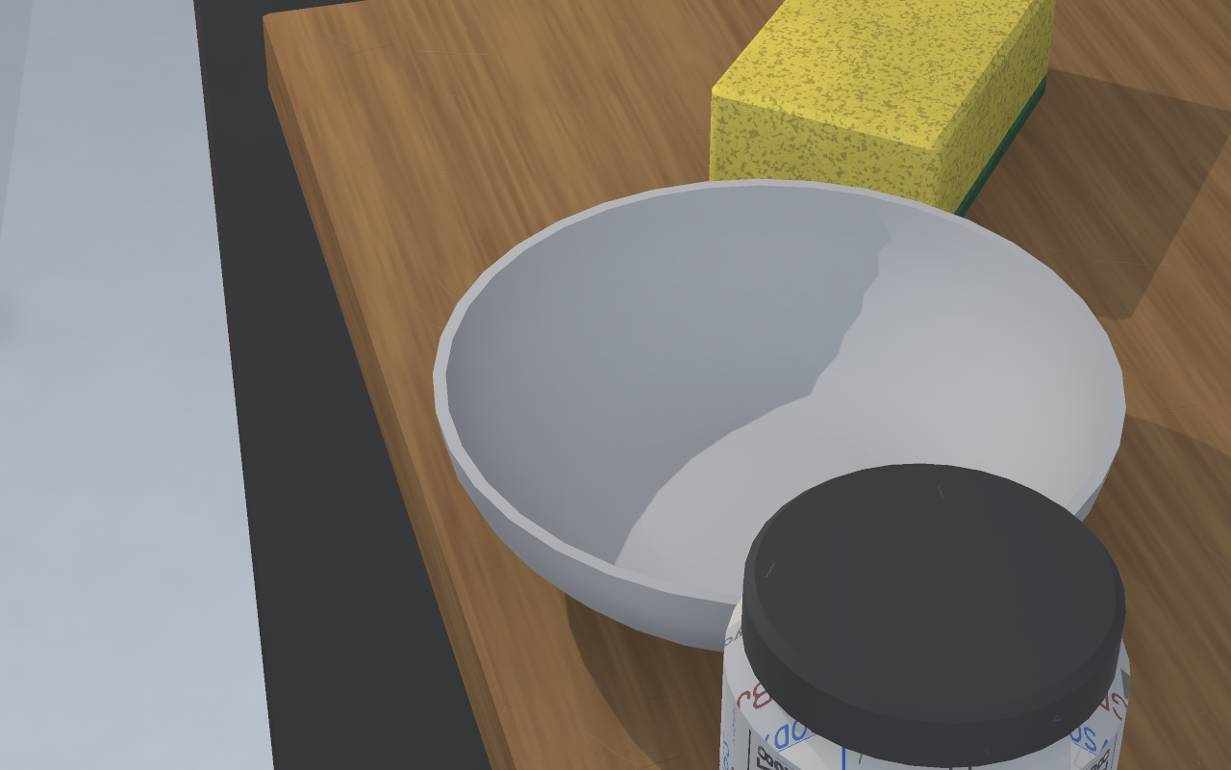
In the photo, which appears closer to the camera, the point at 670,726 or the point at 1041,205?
the point at 670,726

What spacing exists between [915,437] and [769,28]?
0.471 ft

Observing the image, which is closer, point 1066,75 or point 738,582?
point 738,582

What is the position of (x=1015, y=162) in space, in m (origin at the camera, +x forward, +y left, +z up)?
(0.784, -0.114, 0.064)

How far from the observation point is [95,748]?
62.61 inches

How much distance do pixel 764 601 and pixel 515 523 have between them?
108mm

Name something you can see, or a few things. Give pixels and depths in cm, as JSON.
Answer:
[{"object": "jar", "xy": [925, 631], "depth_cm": 49.0}]

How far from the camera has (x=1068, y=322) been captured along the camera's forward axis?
0.66 meters

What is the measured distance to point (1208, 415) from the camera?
0.69 metres

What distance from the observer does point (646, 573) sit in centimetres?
64.0

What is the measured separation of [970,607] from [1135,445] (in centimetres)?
20.2

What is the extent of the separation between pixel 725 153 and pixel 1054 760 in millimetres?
294

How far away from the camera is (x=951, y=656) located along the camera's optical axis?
485 millimetres

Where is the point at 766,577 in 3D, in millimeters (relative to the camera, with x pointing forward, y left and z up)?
(501, -28, -35)

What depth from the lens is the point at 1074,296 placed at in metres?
0.66

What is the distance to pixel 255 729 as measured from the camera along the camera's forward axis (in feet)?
5.26

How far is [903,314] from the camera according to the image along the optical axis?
693mm

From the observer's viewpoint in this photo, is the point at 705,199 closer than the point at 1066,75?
Yes
